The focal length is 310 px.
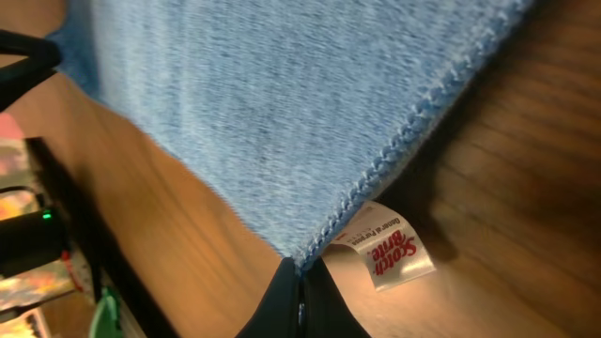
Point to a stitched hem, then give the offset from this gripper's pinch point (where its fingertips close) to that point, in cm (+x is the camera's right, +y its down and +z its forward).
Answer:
[413,123], offset (3.2, -4.7, -1.0)

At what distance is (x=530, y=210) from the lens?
0.07 m

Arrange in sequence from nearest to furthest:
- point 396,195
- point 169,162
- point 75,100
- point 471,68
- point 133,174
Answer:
point 471,68 → point 396,195 → point 169,162 → point 133,174 → point 75,100

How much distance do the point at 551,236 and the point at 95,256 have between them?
1.209 ft

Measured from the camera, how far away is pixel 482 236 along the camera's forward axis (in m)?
0.08

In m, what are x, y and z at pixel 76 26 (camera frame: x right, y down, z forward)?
(-0.177, -0.113, 0.242)

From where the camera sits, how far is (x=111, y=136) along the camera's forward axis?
0.25 m

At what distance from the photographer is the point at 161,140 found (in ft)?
0.61

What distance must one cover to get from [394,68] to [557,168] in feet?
0.15

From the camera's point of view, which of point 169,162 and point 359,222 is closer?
point 359,222

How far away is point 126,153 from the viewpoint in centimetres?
23.8

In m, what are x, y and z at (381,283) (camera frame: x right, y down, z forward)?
(0.027, 0.037, 0.097)

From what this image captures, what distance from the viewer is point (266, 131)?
0.12 meters

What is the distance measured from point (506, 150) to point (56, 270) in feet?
1.51

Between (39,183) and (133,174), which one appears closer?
(133,174)

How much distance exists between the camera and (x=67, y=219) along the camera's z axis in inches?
13.40

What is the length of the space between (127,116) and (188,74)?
3.76 inches

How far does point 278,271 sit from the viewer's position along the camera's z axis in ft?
0.27
